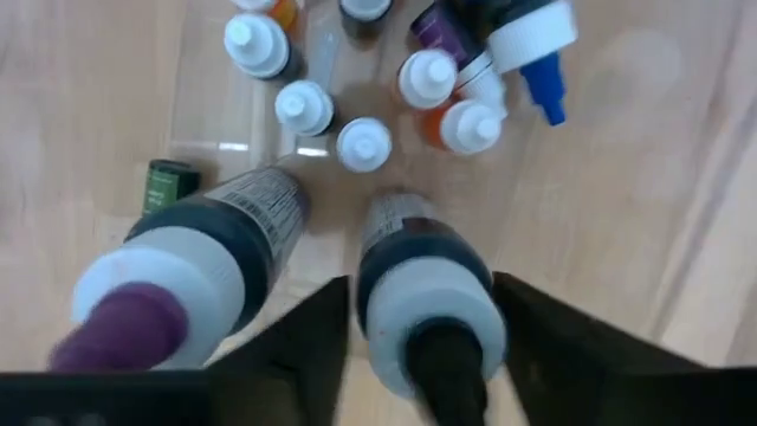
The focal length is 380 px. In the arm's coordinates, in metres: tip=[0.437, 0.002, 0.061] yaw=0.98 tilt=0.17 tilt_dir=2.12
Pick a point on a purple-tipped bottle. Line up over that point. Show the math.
Purple-tipped bottle: pixel (130, 320)
Going straight down, the gripper lands at: (417, 283)
Error right in the picture ≈ -0.059 m
Error up in the picture ≈ 0.007 m (measured in the arm's xy plane; from this camera angle, the point appears below the landing spot)
Picture right, in the arm's axes = (cos(yaw), sin(yaw)) = (cos(0.98), sin(0.98)) = (0.557, 0.830)
Picture up, in the arm's axes = (-sin(yaw), cos(yaw)) = (-0.830, 0.557)
Move = error right × picture right + error up × picture up = -0.059 × (0.557, 0.830) + 0.007 × (-0.830, 0.557) = (-0.039, -0.045) m
New position = tip + move = (0.437, 0.002) + (-0.039, -0.045) = (0.398, -0.043) m
Length of the move = √((-0.039)² + (-0.045)²) = 0.060 m
Lined up to begin with (within 0.02 m)? 0.060 ≥ 0.02, so no
